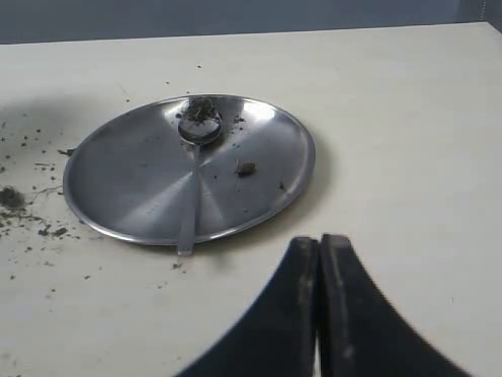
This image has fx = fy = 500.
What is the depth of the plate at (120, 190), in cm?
41.1
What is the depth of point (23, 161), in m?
0.45
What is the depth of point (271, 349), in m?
0.07
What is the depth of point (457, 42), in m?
0.67
